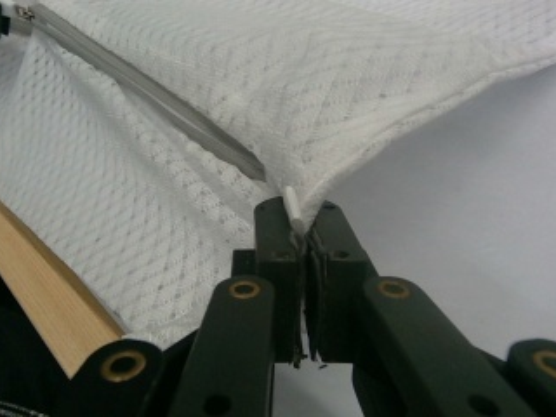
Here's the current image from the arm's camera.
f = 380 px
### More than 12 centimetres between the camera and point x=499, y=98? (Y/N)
Y

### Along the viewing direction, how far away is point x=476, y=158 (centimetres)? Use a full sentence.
Point x=476, y=158 appears at a camera distance of 17 centimetres.

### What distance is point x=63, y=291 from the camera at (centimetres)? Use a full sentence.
From where the picture was taken, point x=63, y=291 is about 18 centimetres away.

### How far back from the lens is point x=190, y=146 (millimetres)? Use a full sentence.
Seen from the camera, point x=190, y=146 lies at a depth of 166 millimetres.

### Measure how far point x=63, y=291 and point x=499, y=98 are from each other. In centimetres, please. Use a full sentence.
As the crow flies, point x=63, y=291 to point x=499, y=98 is 23 centimetres.

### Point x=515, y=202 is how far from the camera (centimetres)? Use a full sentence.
Seen from the camera, point x=515, y=202 lies at a depth of 16 centimetres.

